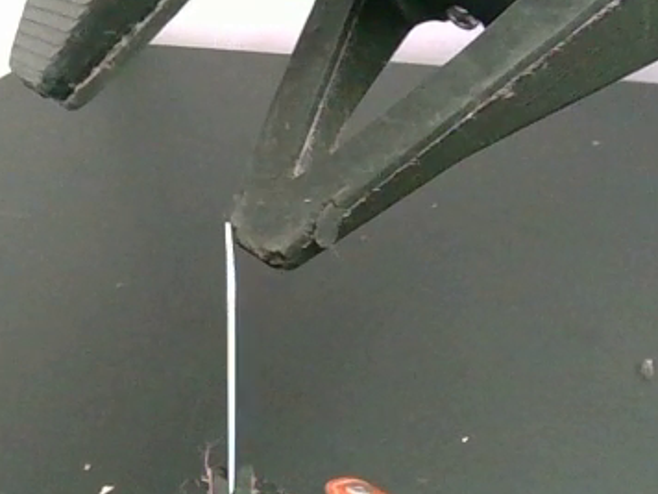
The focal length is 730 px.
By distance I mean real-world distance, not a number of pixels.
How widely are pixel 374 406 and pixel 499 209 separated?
0.605 feet

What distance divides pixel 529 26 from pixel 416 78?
1.852 ft

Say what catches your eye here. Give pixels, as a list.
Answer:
- thin card [231, 354]

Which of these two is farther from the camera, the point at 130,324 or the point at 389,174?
the point at 130,324

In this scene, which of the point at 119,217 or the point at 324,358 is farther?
the point at 119,217

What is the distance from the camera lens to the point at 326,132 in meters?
0.126

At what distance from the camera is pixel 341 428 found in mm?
332

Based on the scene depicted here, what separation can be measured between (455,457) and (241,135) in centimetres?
35.1

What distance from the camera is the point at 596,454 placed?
0.316 m

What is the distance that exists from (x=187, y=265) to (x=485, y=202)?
7.63 inches

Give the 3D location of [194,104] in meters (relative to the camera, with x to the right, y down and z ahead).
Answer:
(-0.123, -0.129, 0.653)

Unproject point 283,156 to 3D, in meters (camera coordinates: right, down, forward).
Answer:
(-0.008, -0.015, 0.121)

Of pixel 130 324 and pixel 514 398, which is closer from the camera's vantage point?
pixel 514 398

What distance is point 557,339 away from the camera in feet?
1.226

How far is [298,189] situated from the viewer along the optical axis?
115 mm

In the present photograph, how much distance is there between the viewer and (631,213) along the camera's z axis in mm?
460

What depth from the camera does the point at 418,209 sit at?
0.480 meters

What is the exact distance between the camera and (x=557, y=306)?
0.395m
